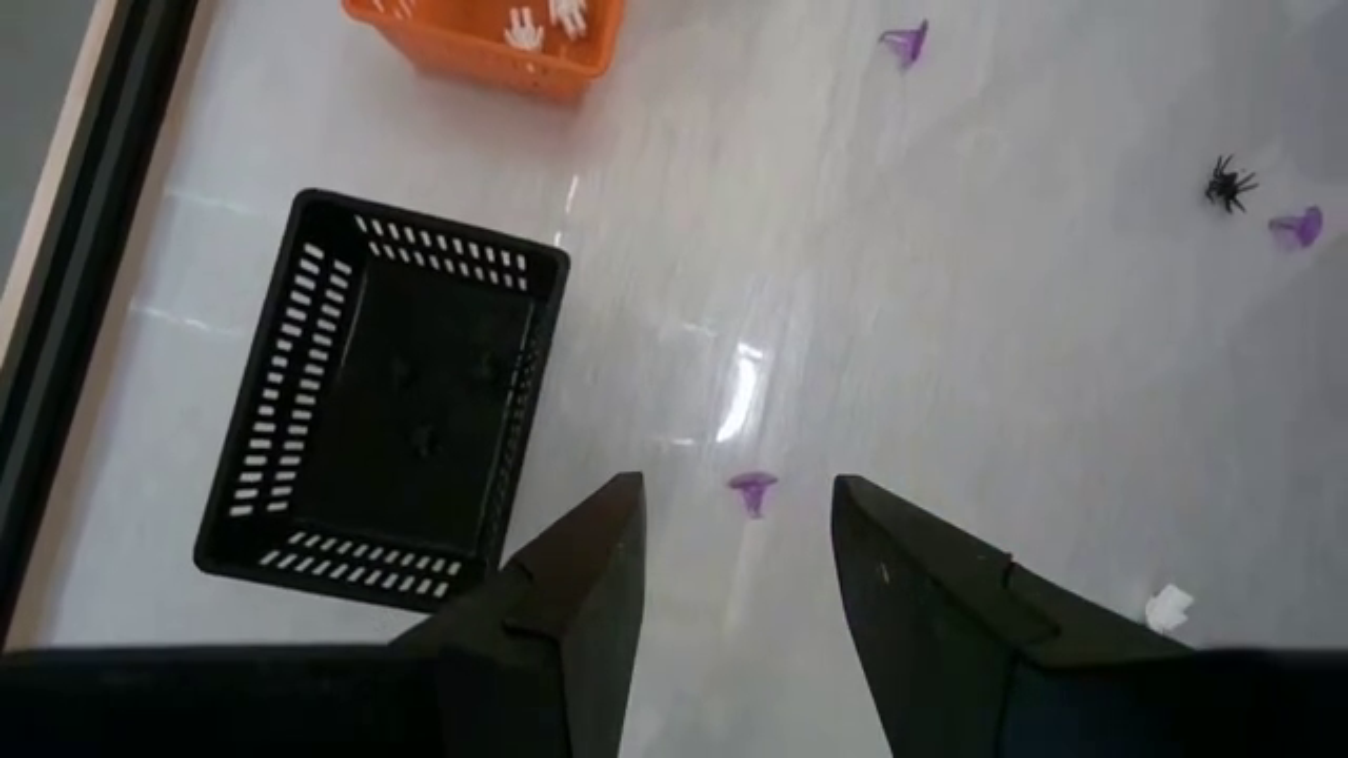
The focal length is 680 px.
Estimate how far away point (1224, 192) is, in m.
0.39
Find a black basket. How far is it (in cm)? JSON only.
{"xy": [401, 401], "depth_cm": 31.9}
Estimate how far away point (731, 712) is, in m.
0.34
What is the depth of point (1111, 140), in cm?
38.6
